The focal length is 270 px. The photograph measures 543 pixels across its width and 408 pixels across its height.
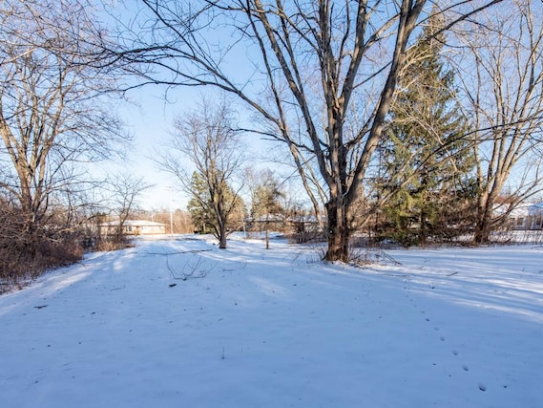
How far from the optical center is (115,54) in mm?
4748

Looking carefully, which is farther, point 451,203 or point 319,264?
point 451,203

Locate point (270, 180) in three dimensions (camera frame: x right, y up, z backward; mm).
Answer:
(-76, 2567, -29740)

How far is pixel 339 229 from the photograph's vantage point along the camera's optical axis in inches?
265

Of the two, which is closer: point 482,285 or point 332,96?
point 482,285

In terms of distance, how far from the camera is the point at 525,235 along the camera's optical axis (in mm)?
12611

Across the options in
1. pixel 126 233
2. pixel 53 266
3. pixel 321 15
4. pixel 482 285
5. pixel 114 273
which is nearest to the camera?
pixel 482 285

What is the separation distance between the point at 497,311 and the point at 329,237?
400 centimetres

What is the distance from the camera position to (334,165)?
6.58 meters

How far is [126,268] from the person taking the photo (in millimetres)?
8920

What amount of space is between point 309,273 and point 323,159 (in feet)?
9.02

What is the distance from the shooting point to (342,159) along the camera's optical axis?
22.6 ft

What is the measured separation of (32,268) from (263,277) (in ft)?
21.0

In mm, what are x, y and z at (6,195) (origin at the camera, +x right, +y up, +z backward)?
(-7184, 228, -7532)

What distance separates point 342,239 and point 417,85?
868cm

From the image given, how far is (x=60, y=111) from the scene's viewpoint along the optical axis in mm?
9204

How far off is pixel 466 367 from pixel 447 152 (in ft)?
42.6

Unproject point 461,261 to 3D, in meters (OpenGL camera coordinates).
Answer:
(4.82, -1.46, -6.89)

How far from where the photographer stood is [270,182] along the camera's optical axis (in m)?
29.4

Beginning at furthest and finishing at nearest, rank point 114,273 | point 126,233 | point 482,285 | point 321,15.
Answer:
point 126,233 → point 114,273 → point 321,15 → point 482,285

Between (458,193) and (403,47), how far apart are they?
9618 millimetres

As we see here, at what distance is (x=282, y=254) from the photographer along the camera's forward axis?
10.8m

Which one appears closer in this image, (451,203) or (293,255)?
(293,255)
